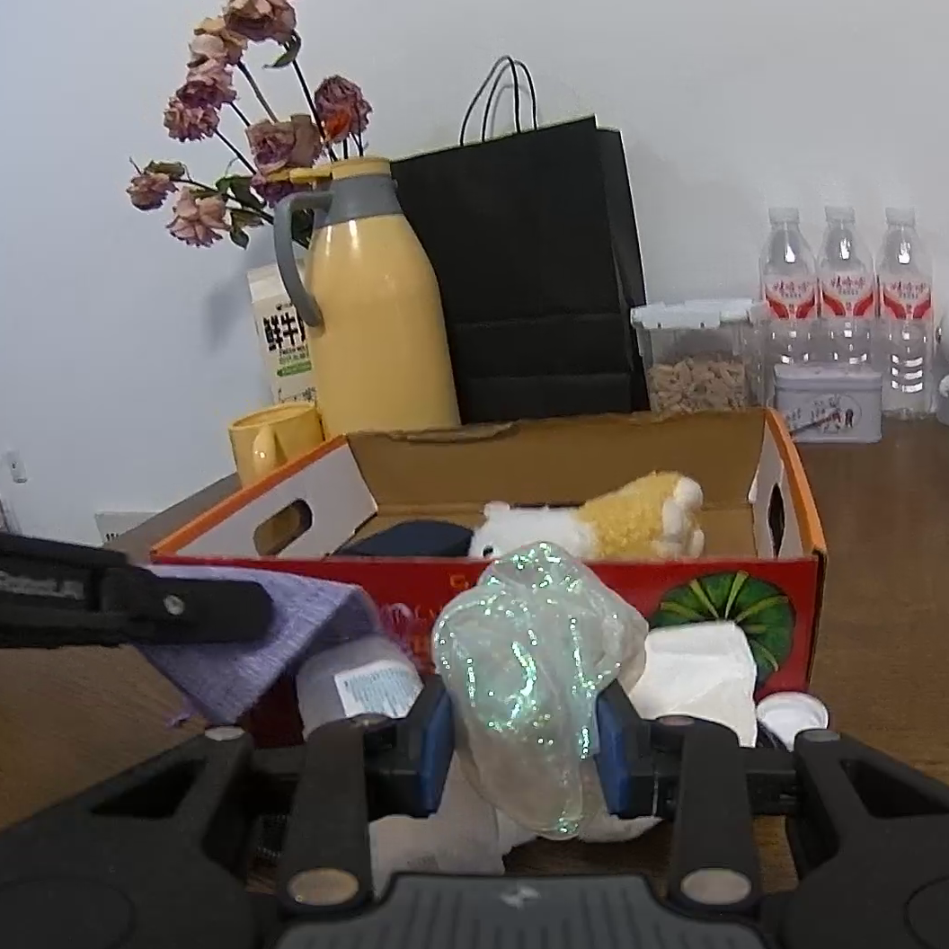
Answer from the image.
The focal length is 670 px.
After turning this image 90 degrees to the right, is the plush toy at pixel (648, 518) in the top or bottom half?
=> bottom
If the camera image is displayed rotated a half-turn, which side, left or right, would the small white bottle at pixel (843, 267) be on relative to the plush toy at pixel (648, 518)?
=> left
